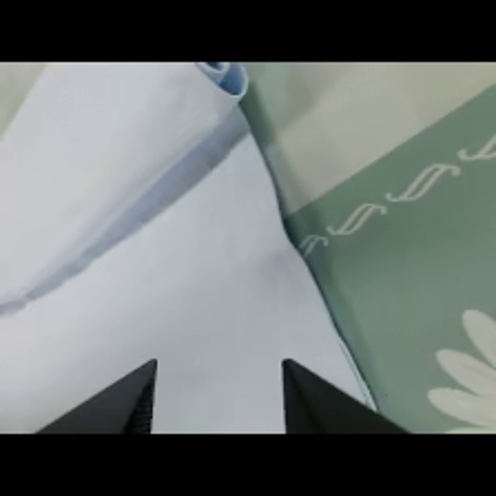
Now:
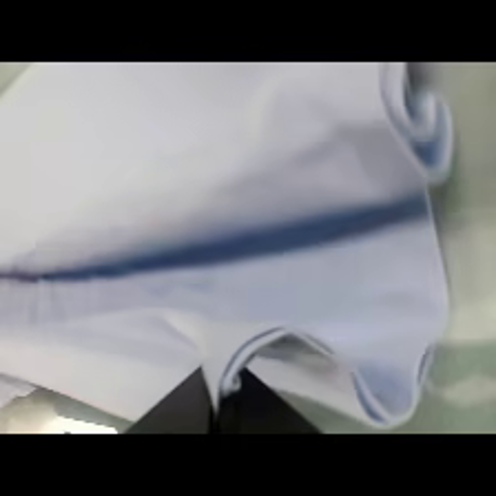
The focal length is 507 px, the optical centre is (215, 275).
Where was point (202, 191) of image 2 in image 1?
[125, 171]
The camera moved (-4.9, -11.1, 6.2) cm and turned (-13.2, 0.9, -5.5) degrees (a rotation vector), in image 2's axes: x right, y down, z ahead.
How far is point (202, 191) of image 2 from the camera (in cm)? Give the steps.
Match in image 1: (125, 171)
Lens distortion: small
Corrected for the turn = (125, 171) rotated by (13.2, -0.9, 5.5) degrees = (126, 31)
Parallax in y = 31 - 191 = -160 px
Pixels from centre = 31 - 275 = -244 px
Depth = (focal length * move down - pixels from centre * move ahead) / parallax = (507 * (-11.1) - (-244) * 6.2) / (-160) = (-5627.7 - (-1512.8)) / (-160) = -4114.9 / (-160) = 25.7 cm
